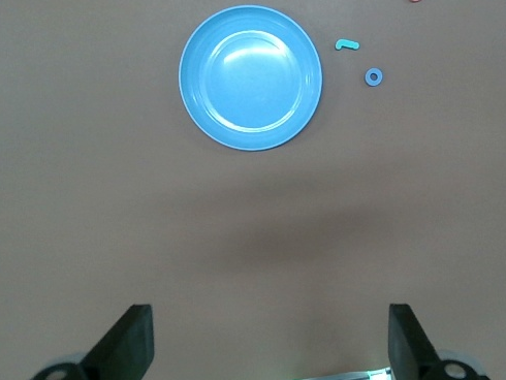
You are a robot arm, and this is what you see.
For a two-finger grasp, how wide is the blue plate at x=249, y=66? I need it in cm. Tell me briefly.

Edge to edge, the blue plate at x=249, y=66 spans 20 centimetres.

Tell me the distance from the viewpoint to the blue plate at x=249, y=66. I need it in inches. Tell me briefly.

Looking through the camera, the blue plate at x=249, y=66 is about 22 inches away.

